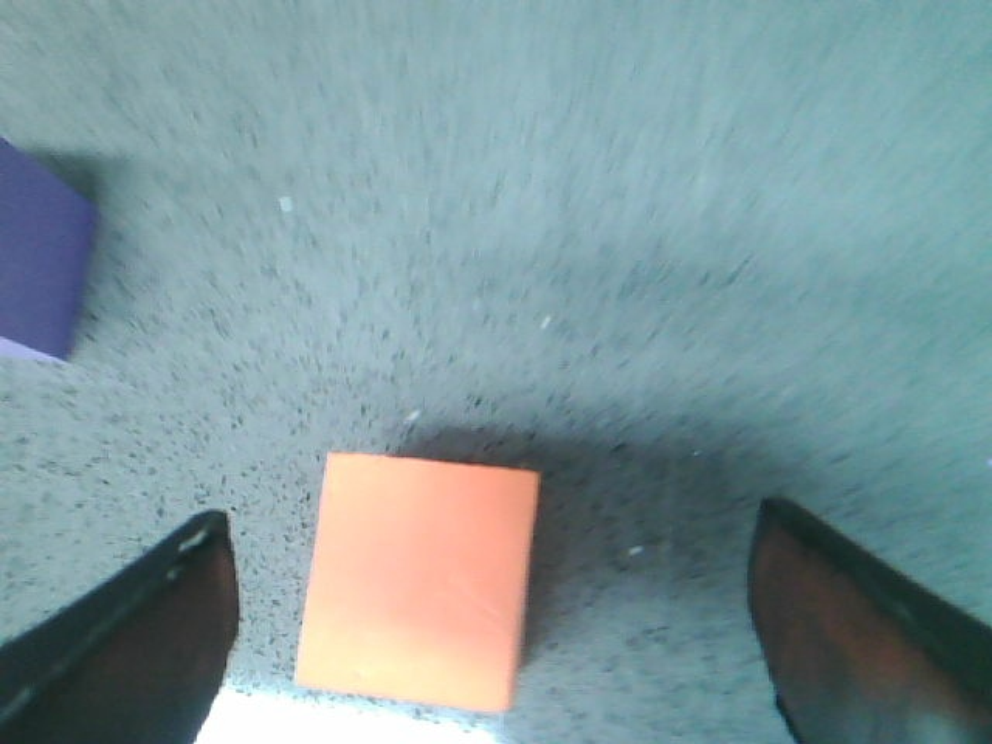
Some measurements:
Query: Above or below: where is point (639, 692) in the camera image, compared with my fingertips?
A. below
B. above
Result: A
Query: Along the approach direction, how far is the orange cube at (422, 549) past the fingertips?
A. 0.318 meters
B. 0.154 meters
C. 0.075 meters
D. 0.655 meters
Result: C
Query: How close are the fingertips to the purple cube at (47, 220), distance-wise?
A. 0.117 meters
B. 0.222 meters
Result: B
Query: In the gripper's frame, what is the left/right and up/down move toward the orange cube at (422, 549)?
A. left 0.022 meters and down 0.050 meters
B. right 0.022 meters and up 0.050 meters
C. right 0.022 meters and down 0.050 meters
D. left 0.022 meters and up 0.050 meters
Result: A
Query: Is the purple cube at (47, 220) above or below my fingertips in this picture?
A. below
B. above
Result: B
